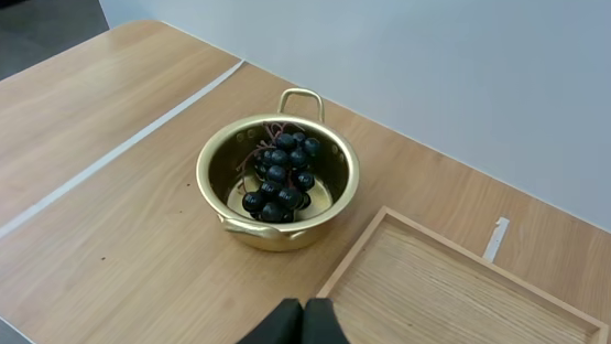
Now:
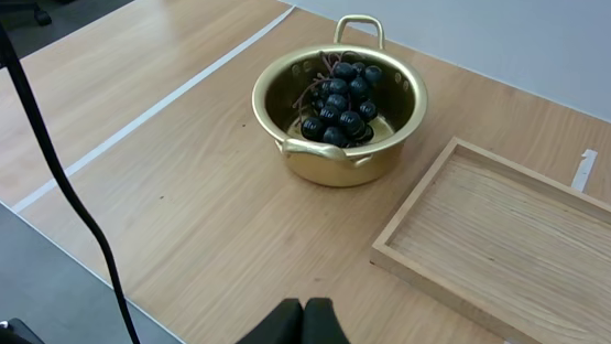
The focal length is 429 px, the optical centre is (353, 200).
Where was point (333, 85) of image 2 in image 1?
[274, 155]
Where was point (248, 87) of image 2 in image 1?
[194, 146]
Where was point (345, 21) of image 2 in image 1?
[288, 93]
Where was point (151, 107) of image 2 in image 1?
[95, 161]
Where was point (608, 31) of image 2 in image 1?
[518, 118]
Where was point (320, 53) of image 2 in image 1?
[264, 123]
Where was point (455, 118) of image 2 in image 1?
[387, 183]
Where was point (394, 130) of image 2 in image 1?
[330, 198]
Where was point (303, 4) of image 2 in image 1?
[251, 60]
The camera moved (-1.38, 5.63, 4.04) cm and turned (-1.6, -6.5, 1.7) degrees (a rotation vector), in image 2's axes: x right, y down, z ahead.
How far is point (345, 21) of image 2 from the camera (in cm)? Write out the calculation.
Same point in image 1: (288, 93)
Lens distortion: small
Without the rotation = (288, 93) rotated by (1.6, 6.5, -1.7) degrees = (334, 83)
Parallax in y = 83 - 21 = 62 px
Pixels from centre = 83 - 200 = -117 px
Depth = (focal length * move down - pixels from centre * move ahead) / parallax = (429 * 5.63 - (-117) * 4.04) / 62 = (2415.27 - (-472.68)) / 62 = 2887.95 / 62 = 46.6 cm
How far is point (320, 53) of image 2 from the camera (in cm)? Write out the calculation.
Same point in image 1: (264, 123)
Lens distortion: small
Without the rotation = (264, 123) rotated by (1.6, 6.5, -1.7) degrees = (311, 114)
Parallax in y = 114 - 53 = 61 px
Pixels from centre = 114 - 200 = -86 px
Depth = (focal length * move down - pixels from centre * move ahead) / parallax = (429 * 5.63 - (-86) * 4.04) / 61 = (2415.27 - (-347.44)) / 61 = 2762.71 / 61 = 45.3 cm
